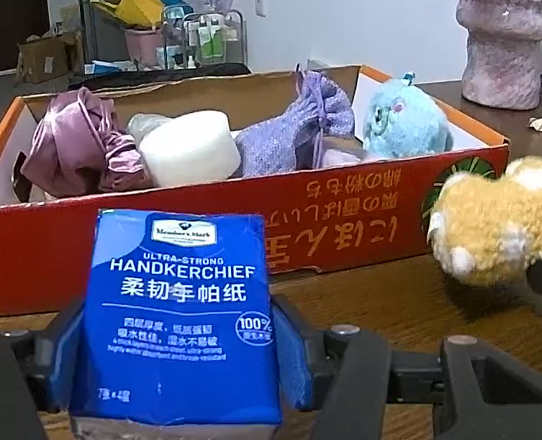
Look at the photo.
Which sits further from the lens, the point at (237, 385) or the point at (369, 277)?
The more distant is the point at (369, 277).

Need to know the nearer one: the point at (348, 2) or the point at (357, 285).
It's the point at (357, 285).

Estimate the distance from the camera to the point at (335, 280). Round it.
Depth: 32 cm.

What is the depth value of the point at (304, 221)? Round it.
Maybe 30 cm.

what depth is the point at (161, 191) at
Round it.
I'd say 26 cm.

